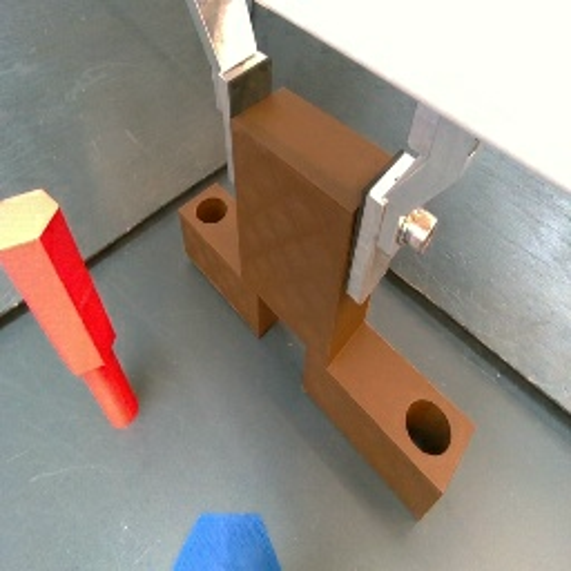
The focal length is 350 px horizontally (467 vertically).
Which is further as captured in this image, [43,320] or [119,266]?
[119,266]

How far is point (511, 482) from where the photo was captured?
0.547 feet

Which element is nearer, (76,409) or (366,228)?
(366,228)

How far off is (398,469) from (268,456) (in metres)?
0.062

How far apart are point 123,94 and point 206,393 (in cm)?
17.2

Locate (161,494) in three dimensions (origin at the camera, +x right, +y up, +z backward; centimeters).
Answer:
(-5.5, -7.3, -16.4)

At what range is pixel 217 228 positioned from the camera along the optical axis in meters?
0.222

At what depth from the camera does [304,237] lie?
0.141 m

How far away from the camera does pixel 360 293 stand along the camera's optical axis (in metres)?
0.134

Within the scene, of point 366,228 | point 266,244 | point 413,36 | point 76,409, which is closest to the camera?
point 413,36

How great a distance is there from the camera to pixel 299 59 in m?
0.273

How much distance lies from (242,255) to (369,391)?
0.083 m

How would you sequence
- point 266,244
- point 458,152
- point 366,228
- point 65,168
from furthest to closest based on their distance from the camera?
point 65,168, point 266,244, point 366,228, point 458,152

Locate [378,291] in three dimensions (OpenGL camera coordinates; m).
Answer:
(0.065, -0.001, -0.228)

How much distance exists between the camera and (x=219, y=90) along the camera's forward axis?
14.5 centimetres

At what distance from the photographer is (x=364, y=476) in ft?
0.553

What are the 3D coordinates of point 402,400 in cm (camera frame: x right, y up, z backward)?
(5.9, -4.0, -16.6)

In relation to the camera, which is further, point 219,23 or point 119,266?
point 119,266

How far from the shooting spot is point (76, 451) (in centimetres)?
17.4

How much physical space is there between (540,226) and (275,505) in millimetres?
177

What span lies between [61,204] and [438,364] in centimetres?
24.6

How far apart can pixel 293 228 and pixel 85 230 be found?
0.162 metres

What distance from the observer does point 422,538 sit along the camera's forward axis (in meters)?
0.155
